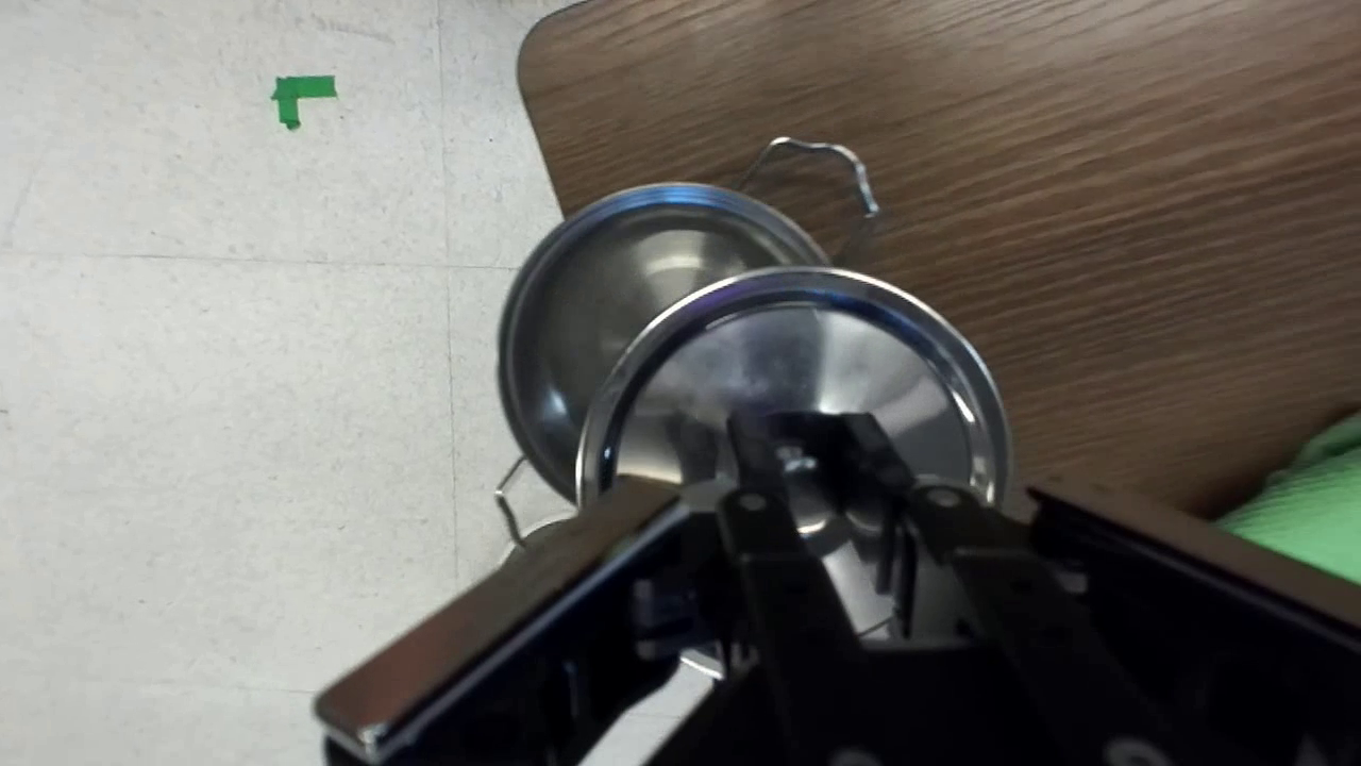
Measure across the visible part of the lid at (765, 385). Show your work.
Physical size ≈ 9.3 cm
Opposite edges: (601, 387), (993, 384)
Size in the image = sqrt((993 - 601)^2 + (387 - 384)^2) = 392 px
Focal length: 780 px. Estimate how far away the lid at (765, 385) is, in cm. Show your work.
Distance from the camera = focal length * physical size / size in the image = 780 * 9.3 / 392 = 18.5 cm
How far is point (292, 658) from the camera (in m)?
1.114
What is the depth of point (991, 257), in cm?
23.2
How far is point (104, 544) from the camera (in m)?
1.078
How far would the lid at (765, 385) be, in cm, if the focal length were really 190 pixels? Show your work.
Distance from the camera = focal length * physical size / size in the image = 190 * 9.3 / 392 = 4.5 cm
